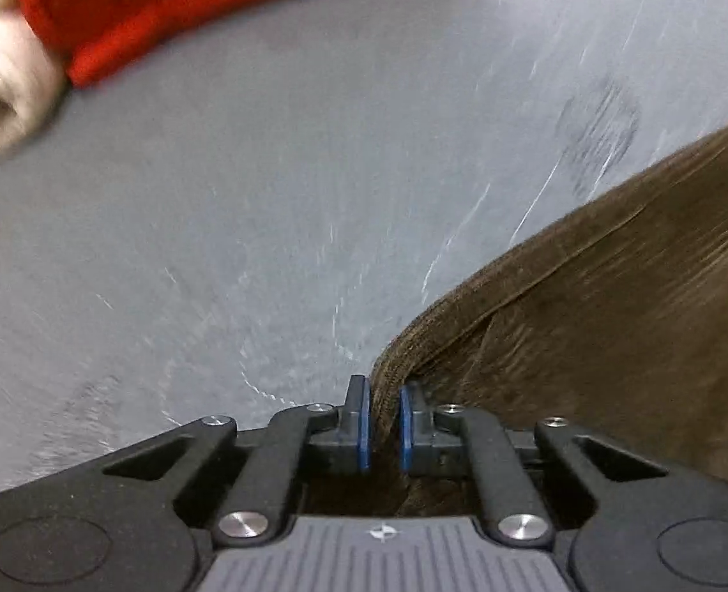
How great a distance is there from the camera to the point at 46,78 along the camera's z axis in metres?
0.444

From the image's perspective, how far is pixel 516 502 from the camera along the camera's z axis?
2.70 inches

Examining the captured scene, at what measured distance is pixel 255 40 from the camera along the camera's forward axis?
46.1 centimetres

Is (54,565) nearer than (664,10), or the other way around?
(54,565)

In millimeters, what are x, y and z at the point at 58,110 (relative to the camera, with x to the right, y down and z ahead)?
(-405, -235, 493)

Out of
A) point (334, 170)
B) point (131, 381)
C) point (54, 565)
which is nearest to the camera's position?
point (54, 565)

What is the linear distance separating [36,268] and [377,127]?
0.998 feet

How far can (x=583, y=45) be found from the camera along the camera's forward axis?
357 millimetres

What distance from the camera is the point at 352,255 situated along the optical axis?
0.275 m

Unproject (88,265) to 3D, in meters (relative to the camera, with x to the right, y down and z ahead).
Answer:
(-0.211, -0.021, 0.318)

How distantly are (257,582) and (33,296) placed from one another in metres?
0.364

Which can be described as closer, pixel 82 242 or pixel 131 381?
pixel 131 381

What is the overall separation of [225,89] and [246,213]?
181 millimetres

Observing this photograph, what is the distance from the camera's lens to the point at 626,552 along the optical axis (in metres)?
0.052

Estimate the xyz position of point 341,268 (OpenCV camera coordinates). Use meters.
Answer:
(-0.013, -0.016, 0.271)

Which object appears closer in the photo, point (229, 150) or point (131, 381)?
point (131, 381)

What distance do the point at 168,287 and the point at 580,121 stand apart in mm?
309

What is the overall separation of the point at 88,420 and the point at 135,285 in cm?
9.7

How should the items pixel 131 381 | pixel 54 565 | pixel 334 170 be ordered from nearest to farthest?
pixel 54 565, pixel 131 381, pixel 334 170

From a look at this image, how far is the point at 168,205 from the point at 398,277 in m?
0.191

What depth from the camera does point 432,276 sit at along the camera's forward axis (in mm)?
258

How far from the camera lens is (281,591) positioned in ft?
0.173

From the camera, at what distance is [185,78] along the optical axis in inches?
17.50
